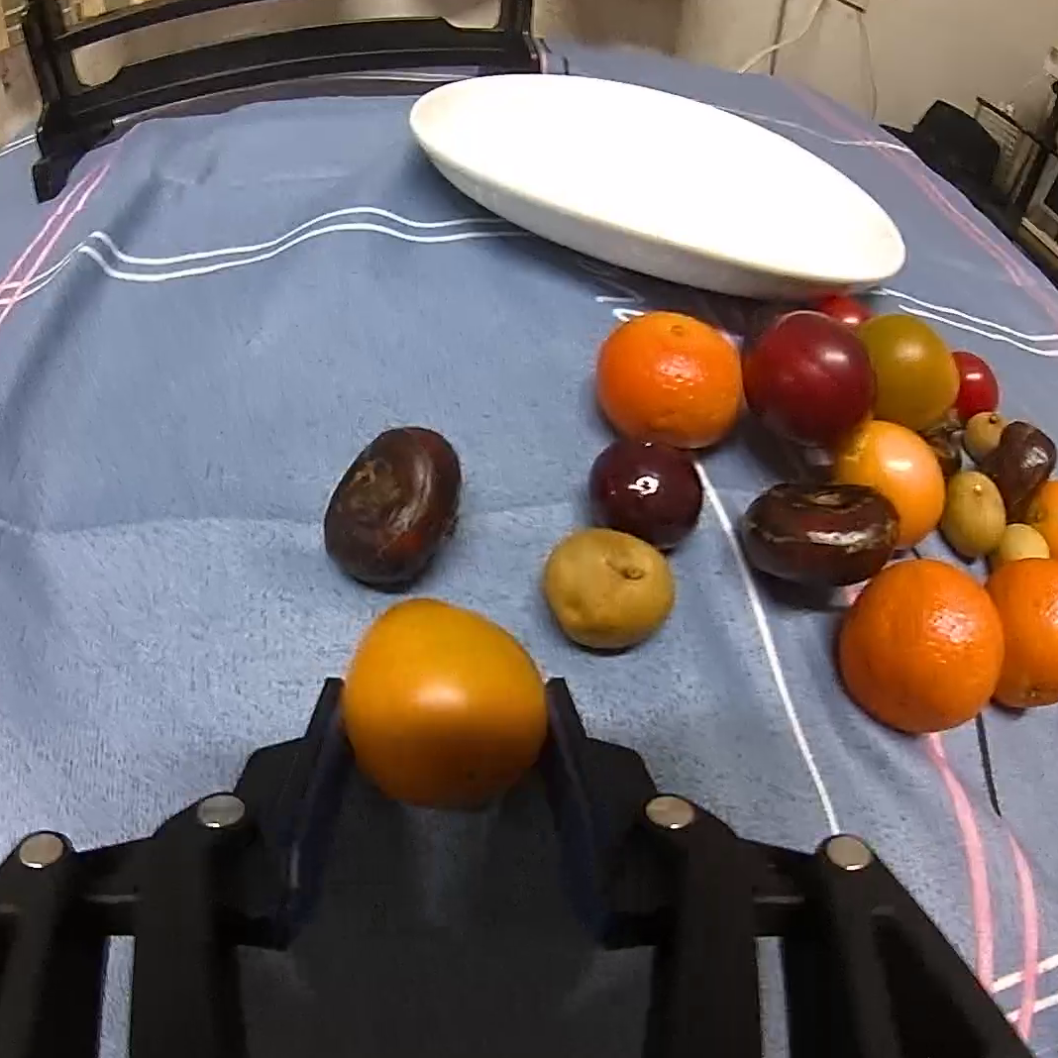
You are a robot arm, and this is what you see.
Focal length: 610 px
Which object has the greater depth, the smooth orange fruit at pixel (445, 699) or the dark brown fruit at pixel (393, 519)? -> the dark brown fruit
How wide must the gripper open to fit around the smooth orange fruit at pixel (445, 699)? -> 35 millimeters
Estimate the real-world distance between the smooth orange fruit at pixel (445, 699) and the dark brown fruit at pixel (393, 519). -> 47 millimeters
